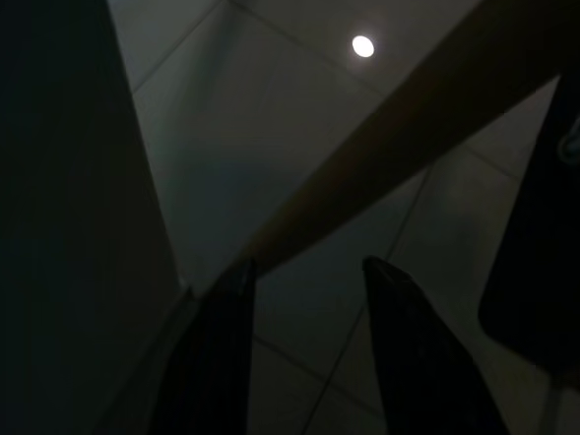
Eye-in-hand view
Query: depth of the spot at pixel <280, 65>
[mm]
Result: 862 mm.
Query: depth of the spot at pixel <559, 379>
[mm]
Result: 772 mm.
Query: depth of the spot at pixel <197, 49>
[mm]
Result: 840 mm.
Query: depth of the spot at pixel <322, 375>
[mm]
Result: 675 mm.
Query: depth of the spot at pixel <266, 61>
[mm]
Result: 859 mm.
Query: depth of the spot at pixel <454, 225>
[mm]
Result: 825 mm.
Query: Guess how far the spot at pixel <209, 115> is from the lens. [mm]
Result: 804 mm.
